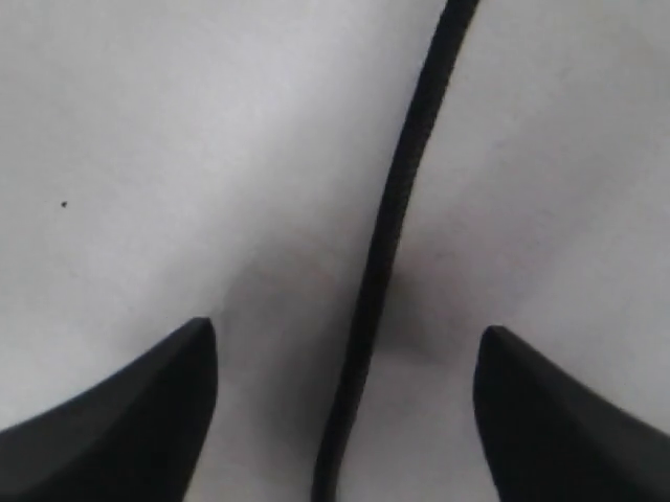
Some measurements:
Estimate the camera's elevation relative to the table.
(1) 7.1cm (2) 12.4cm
2
